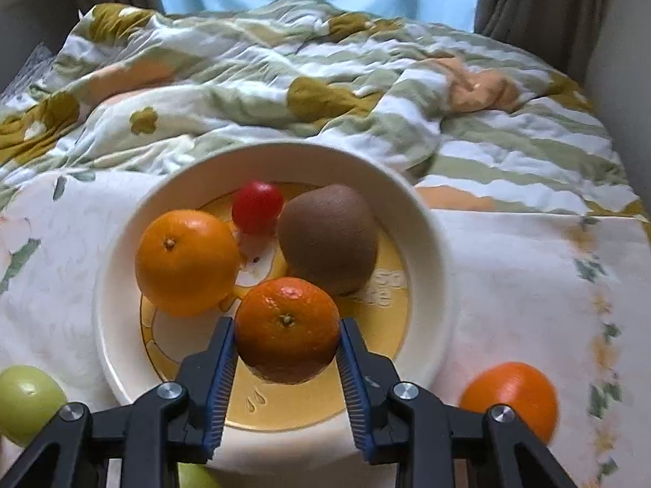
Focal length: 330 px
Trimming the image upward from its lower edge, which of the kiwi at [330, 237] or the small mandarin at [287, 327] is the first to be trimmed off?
The small mandarin
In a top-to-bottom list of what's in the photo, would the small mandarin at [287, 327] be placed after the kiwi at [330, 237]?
Yes
